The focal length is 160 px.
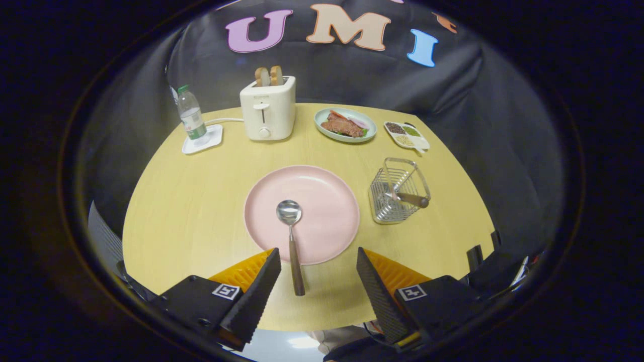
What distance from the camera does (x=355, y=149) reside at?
0.453 metres

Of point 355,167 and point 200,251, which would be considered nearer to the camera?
point 200,251

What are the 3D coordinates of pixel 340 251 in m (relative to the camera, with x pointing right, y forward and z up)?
(0.025, 0.247, -0.118)

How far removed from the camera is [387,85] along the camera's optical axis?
62.3cm

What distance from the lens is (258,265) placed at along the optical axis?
106 mm

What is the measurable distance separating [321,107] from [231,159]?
437 millimetres

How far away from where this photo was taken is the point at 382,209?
28.6 centimetres

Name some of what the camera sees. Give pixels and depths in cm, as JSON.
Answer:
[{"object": "spoon", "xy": [292, 236], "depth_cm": 25.8}, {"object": "holder", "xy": [398, 187], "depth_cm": 34.5}, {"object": "plate", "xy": [327, 201], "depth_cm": 32.2}]

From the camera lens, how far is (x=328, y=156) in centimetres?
41.6

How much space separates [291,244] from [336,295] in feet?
0.415

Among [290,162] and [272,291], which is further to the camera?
[290,162]

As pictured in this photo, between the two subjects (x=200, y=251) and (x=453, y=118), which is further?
(x=453, y=118)

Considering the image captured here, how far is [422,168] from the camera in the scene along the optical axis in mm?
454

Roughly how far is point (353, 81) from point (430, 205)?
692 mm

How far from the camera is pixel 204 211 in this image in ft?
0.884

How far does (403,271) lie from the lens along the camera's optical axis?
0.093 meters

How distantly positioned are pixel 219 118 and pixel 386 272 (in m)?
0.655

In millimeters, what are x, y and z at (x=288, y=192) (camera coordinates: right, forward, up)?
(-73, 321, -10)
